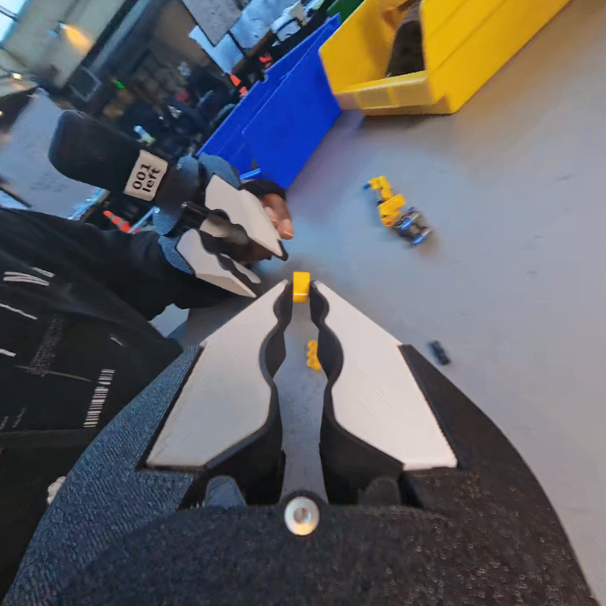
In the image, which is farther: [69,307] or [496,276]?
[69,307]

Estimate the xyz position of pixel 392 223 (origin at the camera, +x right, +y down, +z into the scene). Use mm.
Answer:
(82, -72, 284)

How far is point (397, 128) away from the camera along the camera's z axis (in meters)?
0.389

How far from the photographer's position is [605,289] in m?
0.152

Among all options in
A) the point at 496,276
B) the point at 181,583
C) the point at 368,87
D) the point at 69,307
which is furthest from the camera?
the point at 368,87

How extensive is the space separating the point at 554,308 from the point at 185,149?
470.6 centimetres

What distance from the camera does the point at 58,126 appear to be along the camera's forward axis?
0.693ft

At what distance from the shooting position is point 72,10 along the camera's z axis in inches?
187.44

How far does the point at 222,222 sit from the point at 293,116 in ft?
0.978

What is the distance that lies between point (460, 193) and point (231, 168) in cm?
18.4

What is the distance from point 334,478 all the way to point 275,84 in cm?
75.8

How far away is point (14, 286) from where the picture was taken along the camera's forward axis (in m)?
0.290

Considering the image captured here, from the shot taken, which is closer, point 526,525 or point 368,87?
point 526,525

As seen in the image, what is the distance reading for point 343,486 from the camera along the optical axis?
0.173 m

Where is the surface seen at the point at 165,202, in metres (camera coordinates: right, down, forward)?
(-0.122, -0.089, 0.282)

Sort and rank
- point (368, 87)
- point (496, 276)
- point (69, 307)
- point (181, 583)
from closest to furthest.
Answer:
point (181, 583)
point (496, 276)
point (69, 307)
point (368, 87)

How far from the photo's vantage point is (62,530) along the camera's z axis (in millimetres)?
52

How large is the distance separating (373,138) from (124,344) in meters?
0.388

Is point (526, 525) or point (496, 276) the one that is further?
point (496, 276)

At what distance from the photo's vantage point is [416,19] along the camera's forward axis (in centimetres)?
33.1

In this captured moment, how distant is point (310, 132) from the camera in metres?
0.512

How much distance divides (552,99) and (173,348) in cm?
42.8

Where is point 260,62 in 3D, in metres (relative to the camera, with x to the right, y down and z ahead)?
(-0.314, -1.767, 2.368)
